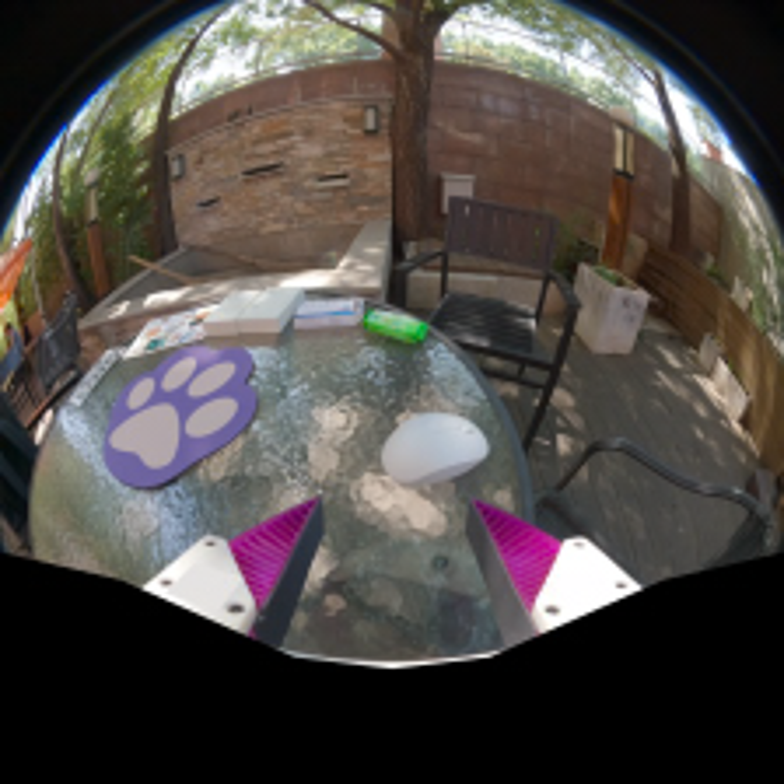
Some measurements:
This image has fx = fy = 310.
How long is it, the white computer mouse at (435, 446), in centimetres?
9.1 centimetres
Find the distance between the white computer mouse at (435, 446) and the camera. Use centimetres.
24.1 centimetres
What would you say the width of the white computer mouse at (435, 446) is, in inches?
2.3 inches
